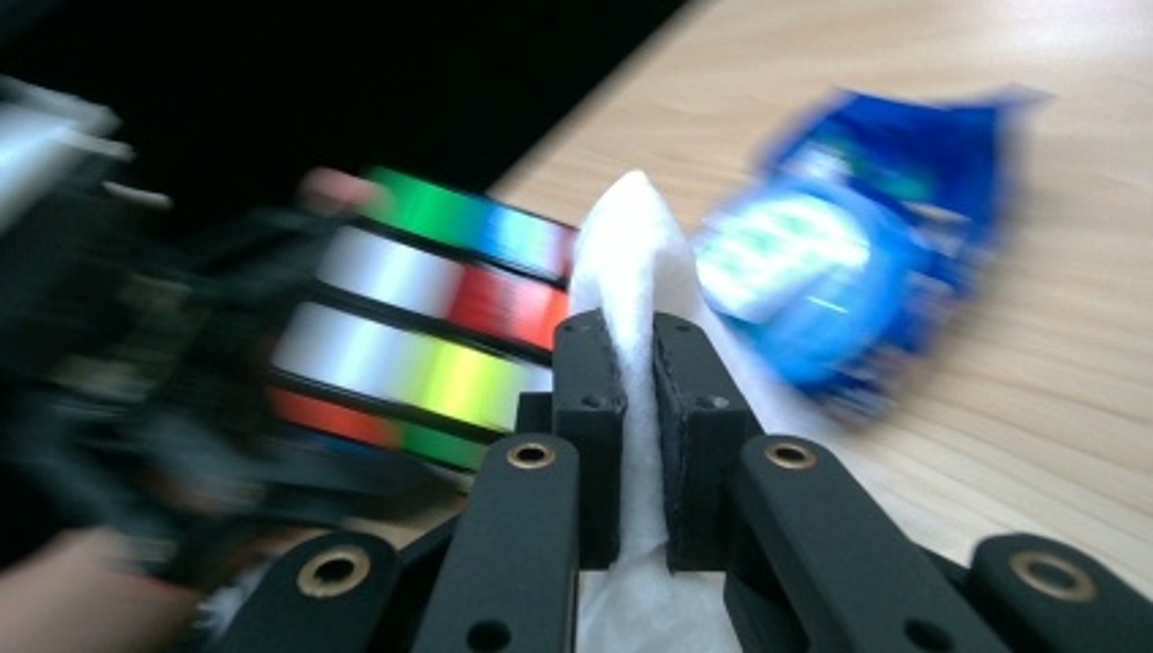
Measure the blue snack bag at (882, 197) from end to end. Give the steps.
Physical size ~ 13.3 cm
Edges: (765, 358), (951, 104)
Apparent size = sqrt((951 - 765)**2 + (358 - 104)**2) = 315 px
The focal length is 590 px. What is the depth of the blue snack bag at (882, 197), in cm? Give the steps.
Depth = focal length * physical size / apparent size = 590 * 13.3 / 315 = 24.9 cm
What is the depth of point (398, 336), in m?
0.165
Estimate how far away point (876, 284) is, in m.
0.226
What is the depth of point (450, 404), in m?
0.159
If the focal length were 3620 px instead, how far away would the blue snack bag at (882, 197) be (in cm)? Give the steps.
Depth = focal length * physical size / apparent size = 3620 * 13.3 / 315 = 152.8 cm
